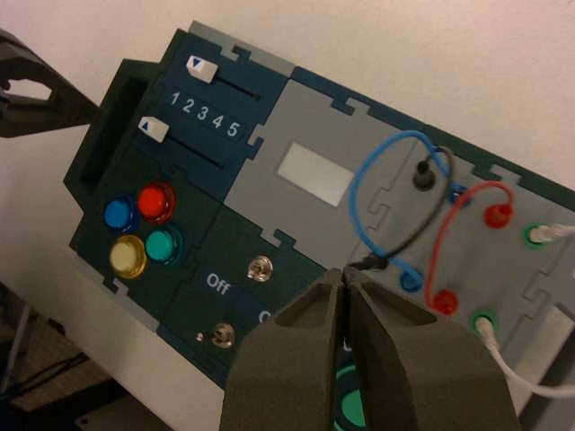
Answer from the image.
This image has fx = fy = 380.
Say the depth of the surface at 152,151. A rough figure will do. 12 inches
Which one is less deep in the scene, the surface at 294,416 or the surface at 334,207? the surface at 294,416
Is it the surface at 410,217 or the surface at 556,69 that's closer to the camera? the surface at 410,217
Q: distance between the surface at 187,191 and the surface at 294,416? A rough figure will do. 9 inches
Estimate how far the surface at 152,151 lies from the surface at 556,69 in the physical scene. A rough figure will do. 12 inches
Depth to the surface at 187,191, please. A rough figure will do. 11 inches
